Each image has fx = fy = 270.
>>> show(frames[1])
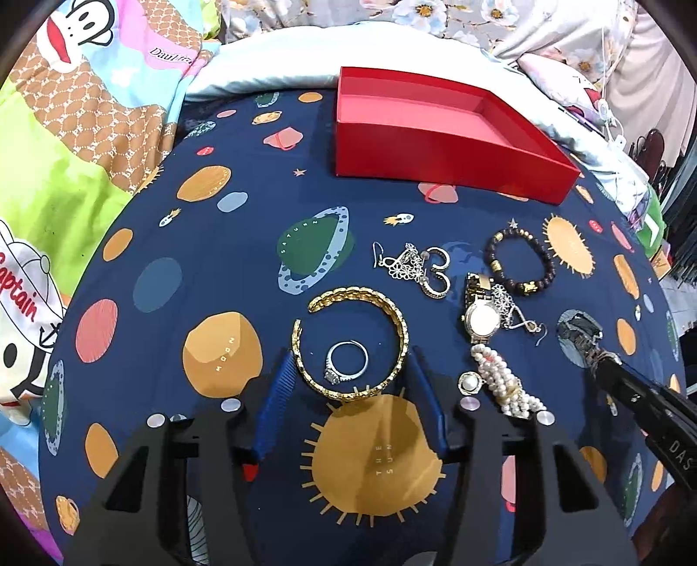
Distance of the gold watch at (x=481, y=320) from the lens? approx. 13 centimetres
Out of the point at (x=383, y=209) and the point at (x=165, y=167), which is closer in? the point at (x=383, y=209)
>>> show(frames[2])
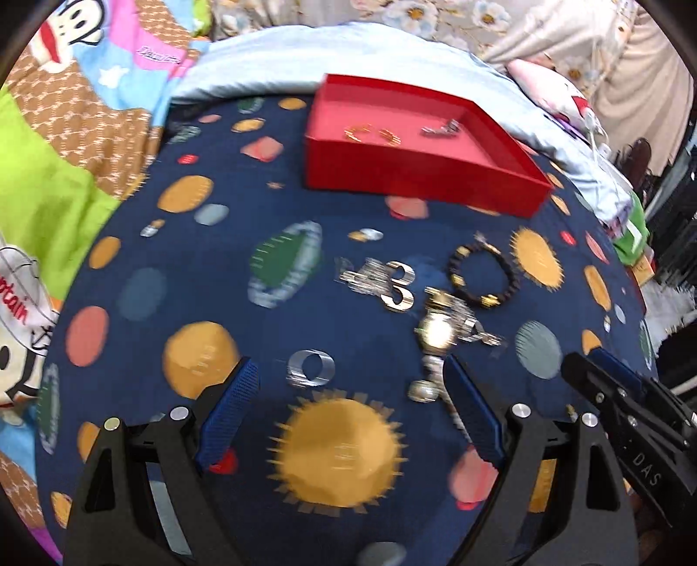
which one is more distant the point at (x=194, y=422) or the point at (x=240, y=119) the point at (x=240, y=119)
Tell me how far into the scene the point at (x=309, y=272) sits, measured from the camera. approx. 17 centimetres
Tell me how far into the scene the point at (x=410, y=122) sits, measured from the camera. approx. 32 centimetres
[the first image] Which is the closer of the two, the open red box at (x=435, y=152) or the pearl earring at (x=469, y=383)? the pearl earring
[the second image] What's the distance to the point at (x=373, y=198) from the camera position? approx. 22 centimetres
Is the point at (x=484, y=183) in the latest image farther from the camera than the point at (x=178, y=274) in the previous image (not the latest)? yep
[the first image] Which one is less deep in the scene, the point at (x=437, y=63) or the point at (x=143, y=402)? the point at (x=143, y=402)
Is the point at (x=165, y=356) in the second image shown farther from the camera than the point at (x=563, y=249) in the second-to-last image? nope
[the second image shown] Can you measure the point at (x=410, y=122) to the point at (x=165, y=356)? approx. 39 centimetres
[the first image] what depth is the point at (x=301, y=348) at approx. 13 centimetres
